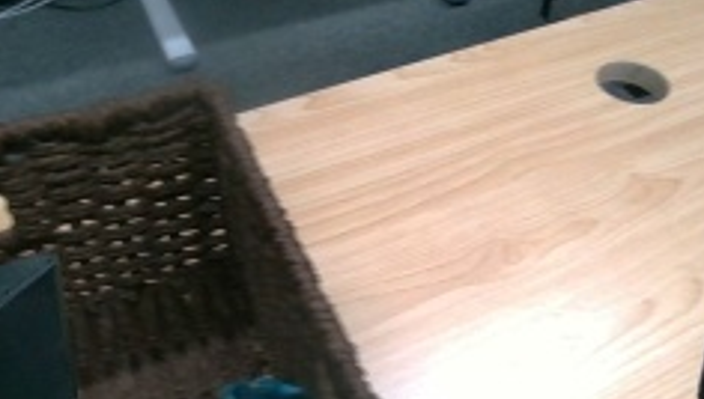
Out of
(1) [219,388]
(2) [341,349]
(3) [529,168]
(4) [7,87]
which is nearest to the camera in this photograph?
(2) [341,349]

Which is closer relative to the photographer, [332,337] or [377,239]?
[332,337]

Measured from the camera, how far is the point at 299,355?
220 millimetres

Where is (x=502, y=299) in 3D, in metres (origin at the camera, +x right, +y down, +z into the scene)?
(0.078, 0.052, 0.337)

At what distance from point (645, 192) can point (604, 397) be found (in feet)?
0.479

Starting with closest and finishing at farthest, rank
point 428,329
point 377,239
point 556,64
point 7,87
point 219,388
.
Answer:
1. point 219,388
2. point 428,329
3. point 377,239
4. point 556,64
5. point 7,87

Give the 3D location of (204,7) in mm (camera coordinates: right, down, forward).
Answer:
(-386, -498, 1701)

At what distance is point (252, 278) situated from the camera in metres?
0.275

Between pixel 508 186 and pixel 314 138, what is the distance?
0.407ft

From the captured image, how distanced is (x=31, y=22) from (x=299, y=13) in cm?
67.5

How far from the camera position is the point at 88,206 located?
271 mm

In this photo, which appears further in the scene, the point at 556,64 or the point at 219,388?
the point at 556,64

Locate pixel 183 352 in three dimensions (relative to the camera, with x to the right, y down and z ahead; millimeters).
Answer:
(-80, 73, 300)

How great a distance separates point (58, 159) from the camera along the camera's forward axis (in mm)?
250

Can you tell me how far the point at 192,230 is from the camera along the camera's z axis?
0.306 meters

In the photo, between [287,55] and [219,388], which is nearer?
[219,388]

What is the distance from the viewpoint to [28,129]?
0.237 meters

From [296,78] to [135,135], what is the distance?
1258 millimetres

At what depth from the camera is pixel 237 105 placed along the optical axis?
4.653ft

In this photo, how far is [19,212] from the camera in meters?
0.258

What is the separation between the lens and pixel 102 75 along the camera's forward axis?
146.9 centimetres

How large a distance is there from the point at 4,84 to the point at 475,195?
1.375 m

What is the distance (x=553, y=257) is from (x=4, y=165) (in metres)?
0.272
